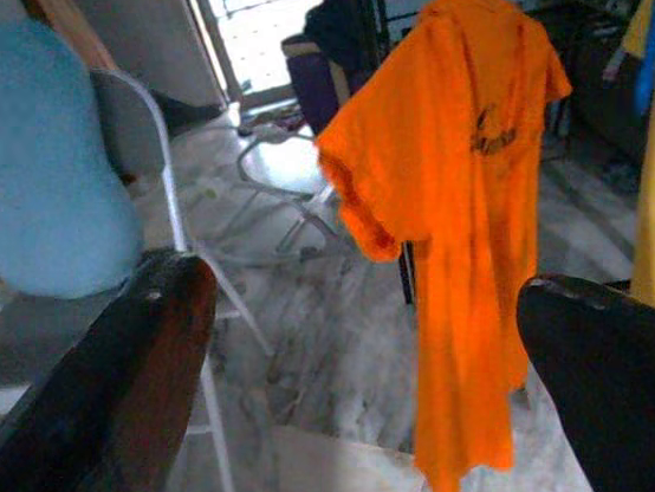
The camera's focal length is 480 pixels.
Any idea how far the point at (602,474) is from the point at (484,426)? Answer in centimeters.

Roughly 62.5 cm in a straight line.

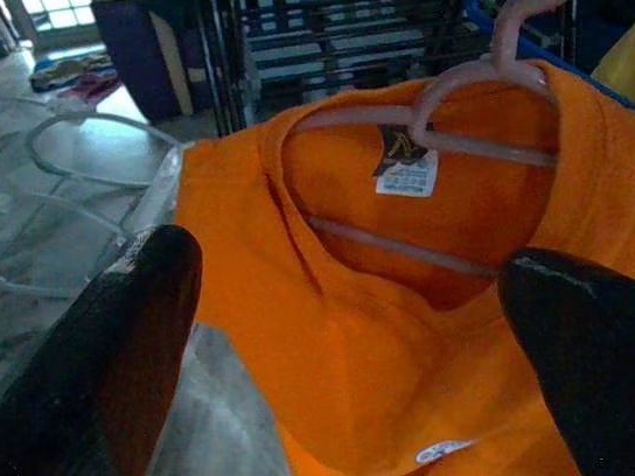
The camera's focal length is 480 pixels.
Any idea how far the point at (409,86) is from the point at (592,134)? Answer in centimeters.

Roughly 7.4 cm in a straight line.

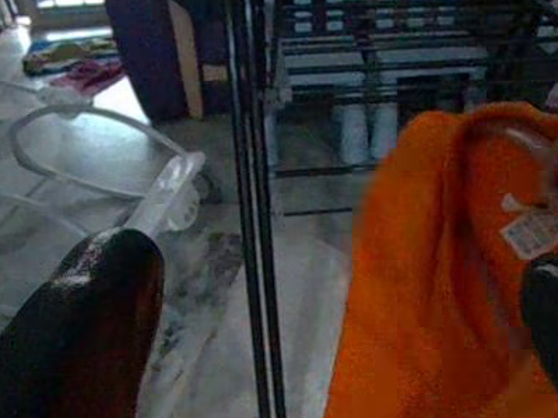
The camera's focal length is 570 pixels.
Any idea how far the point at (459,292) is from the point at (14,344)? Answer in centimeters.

Roughly 18.3 cm in a straight line.

